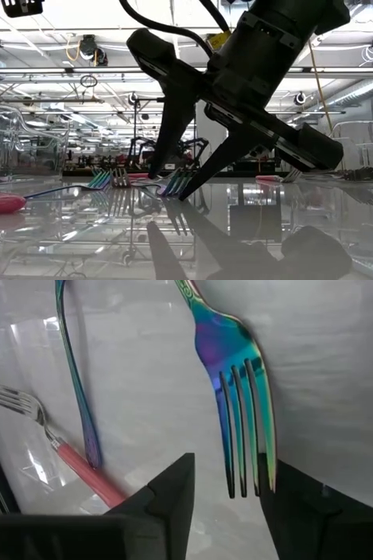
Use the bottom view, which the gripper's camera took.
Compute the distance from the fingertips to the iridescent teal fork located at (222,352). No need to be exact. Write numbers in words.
Five centimetres
